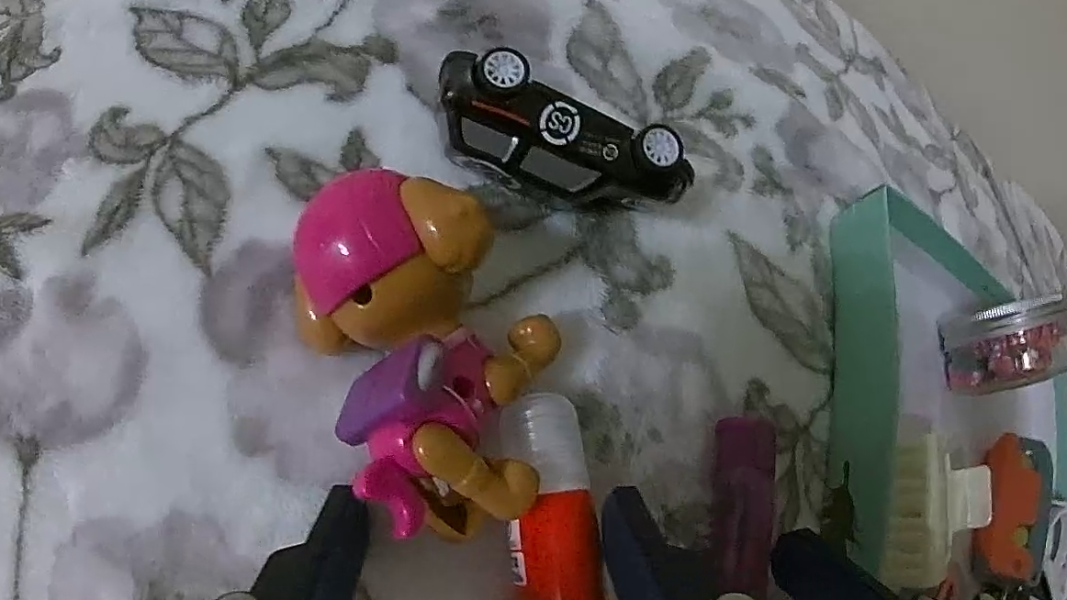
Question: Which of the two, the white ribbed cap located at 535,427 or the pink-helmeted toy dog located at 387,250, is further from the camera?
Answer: the white ribbed cap

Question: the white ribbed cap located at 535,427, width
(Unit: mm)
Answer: 19 mm

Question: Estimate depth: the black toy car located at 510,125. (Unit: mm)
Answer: 129 mm

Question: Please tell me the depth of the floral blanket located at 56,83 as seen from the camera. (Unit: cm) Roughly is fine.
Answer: 13 cm

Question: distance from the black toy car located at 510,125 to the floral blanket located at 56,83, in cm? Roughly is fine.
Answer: 15 cm

